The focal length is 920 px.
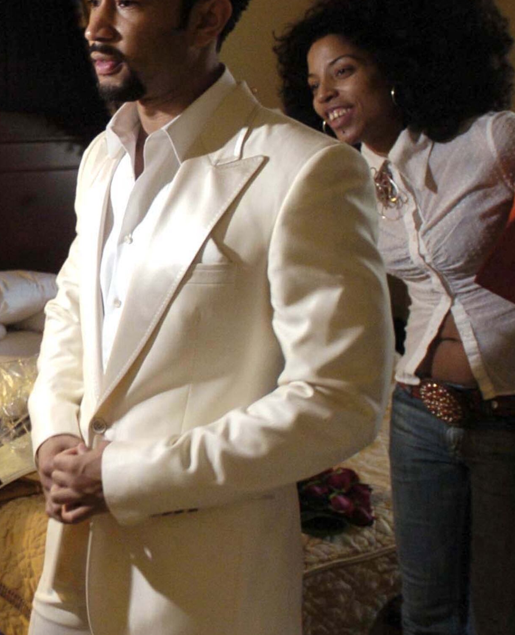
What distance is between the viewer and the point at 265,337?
118cm

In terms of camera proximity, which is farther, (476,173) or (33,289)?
(33,289)

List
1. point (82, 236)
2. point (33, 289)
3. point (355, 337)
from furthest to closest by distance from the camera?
1. point (33, 289)
2. point (82, 236)
3. point (355, 337)

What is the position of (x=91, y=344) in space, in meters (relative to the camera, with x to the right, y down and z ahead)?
(-0.23, 0.04, 1.27)

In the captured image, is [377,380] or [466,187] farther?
[466,187]

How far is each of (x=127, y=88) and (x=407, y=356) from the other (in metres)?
0.72

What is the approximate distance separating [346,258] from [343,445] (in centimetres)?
23

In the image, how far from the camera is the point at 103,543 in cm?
122

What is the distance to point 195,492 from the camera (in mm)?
1109

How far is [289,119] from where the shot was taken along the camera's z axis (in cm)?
125

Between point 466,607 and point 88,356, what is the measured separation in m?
0.84

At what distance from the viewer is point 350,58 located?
5.77 ft

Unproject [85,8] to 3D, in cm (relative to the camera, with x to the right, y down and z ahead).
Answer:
(-62, -111, 325)

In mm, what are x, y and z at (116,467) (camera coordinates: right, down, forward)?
(-174, 184, 1131)

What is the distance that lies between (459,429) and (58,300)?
0.69 m

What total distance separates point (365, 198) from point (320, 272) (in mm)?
127

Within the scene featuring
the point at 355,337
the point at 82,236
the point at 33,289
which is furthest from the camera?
the point at 33,289

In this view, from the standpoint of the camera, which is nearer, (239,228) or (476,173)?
(239,228)

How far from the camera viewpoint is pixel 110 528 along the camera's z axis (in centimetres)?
122

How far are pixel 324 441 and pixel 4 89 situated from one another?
8.39 feet

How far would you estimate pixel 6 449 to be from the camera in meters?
1.98

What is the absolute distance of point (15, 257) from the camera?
3.34 meters

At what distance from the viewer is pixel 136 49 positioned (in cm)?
120
